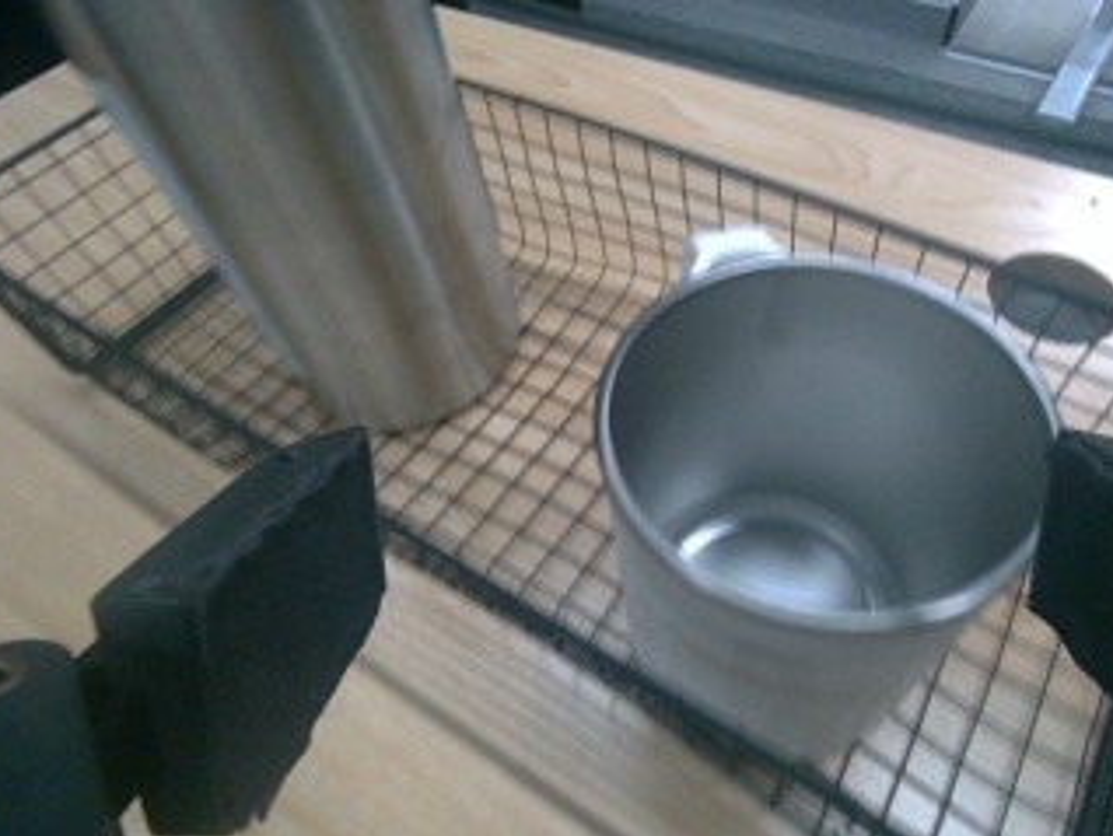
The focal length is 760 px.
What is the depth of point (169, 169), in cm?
18.4
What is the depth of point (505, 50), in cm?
43.1
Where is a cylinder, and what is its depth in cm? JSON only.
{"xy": [281, 103], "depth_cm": 17.4}
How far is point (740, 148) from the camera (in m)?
0.368
